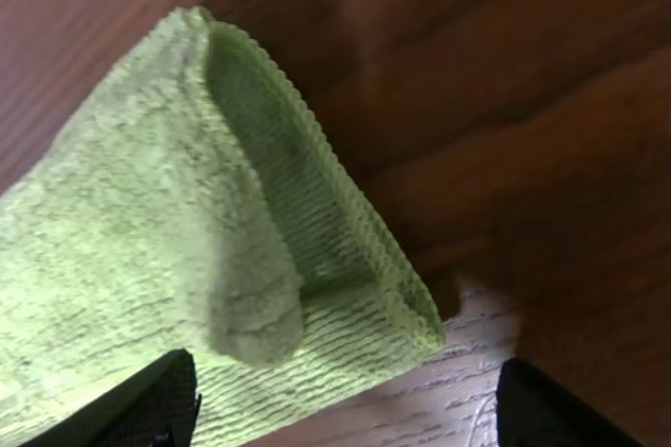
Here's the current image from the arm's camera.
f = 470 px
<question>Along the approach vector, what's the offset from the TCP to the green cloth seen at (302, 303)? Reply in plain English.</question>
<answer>Roughly 2.1 centimetres.</answer>
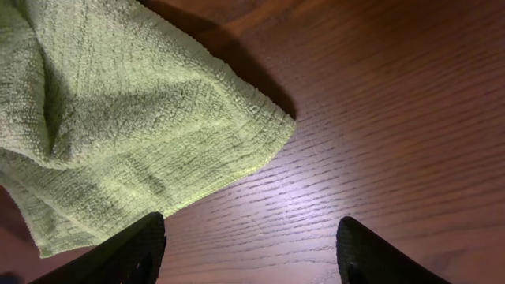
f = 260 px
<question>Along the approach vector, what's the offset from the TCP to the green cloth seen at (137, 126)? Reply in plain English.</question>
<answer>Roughly 7.7 centimetres.</answer>
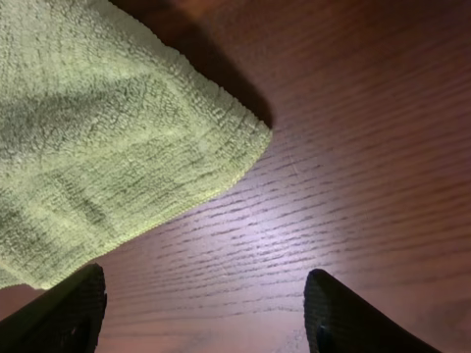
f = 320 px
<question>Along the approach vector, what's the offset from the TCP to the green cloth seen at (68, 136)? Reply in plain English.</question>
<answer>Roughly 7.6 centimetres.</answer>
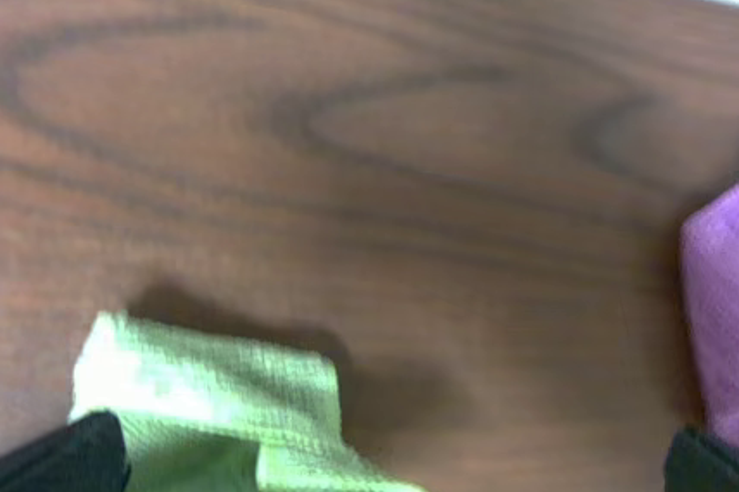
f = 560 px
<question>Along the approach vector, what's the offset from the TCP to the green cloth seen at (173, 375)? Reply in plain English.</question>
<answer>Roughly 7.1 centimetres.</answer>
